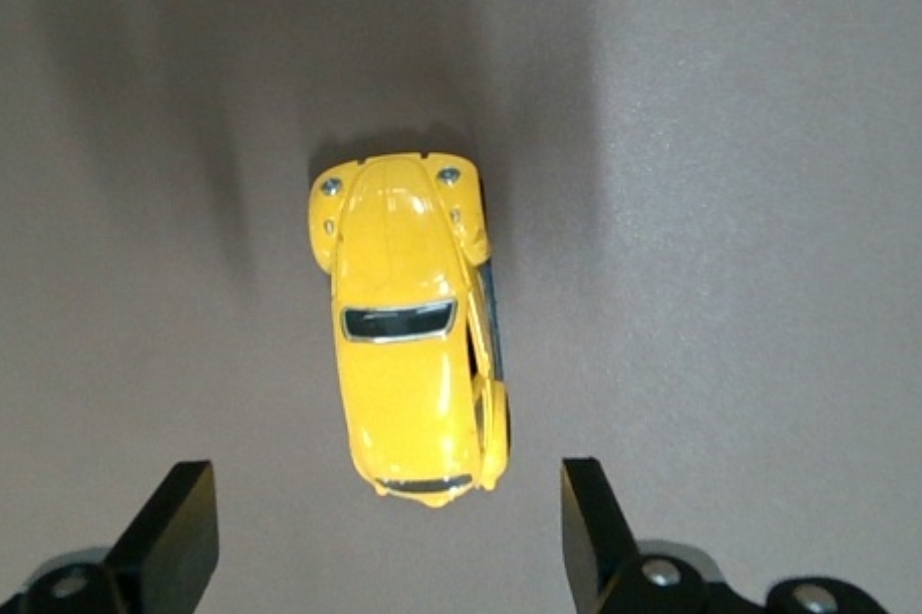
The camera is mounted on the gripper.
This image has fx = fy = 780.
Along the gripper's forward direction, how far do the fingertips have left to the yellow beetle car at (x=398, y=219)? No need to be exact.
About 4 cm.
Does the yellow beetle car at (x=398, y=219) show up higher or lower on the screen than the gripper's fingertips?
Higher.
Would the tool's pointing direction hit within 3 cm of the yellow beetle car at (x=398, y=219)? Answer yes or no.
No
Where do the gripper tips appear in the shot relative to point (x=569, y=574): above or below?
Above.
